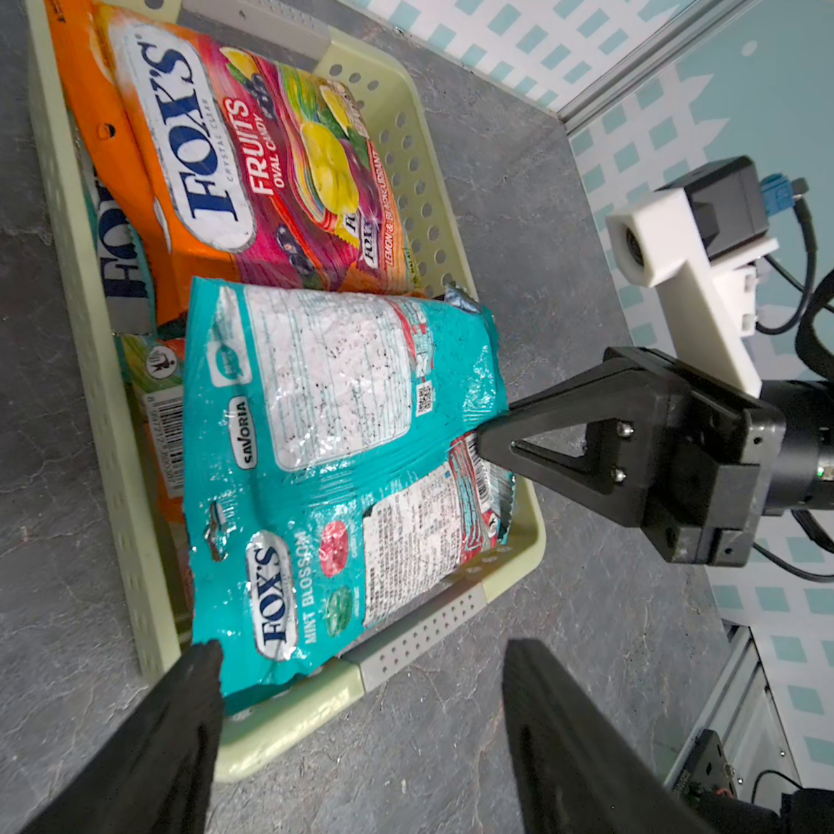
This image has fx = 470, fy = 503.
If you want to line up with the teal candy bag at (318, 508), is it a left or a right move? Left.
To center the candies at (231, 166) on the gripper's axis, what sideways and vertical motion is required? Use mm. 53 mm left, then 82 mm up.
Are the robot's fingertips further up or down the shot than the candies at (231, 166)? Down.
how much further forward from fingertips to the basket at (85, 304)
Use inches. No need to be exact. 4 in.
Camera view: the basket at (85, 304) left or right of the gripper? Left.
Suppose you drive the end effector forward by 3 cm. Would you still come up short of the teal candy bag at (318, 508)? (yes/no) Yes.
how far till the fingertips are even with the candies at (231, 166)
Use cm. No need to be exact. 16 cm.
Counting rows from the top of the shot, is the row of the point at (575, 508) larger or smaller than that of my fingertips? Smaller.
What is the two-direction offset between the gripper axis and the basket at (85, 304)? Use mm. 90 mm left, then 45 mm up.
